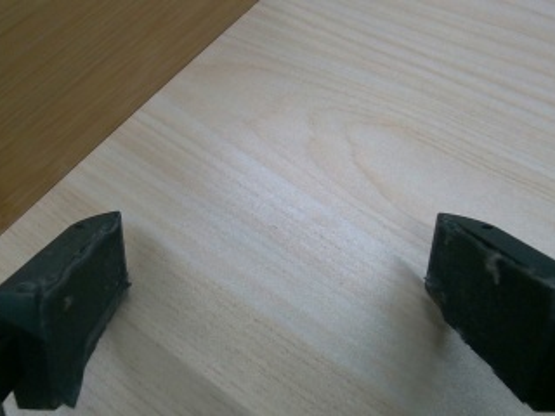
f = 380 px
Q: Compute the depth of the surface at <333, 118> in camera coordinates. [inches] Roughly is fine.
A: 5 in
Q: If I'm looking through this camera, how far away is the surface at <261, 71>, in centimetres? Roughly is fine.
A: 14 cm
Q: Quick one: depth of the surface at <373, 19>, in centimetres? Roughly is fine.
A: 16 cm
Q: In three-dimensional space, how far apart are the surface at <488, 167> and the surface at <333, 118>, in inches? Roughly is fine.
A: 2 in
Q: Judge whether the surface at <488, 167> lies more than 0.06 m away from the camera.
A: yep
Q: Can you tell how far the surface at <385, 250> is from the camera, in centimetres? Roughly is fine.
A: 11 cm
